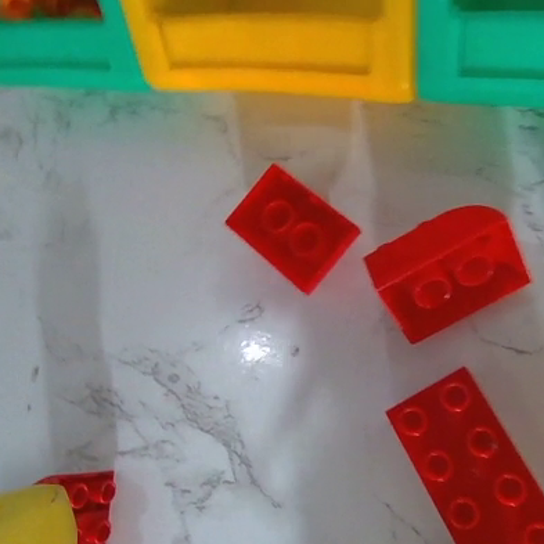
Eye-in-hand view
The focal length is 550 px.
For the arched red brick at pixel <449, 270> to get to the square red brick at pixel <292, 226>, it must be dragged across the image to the left.
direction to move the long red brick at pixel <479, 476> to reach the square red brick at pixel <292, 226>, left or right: left
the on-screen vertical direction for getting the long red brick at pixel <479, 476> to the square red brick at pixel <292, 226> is up
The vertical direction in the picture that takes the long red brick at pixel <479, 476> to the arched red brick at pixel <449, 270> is up.
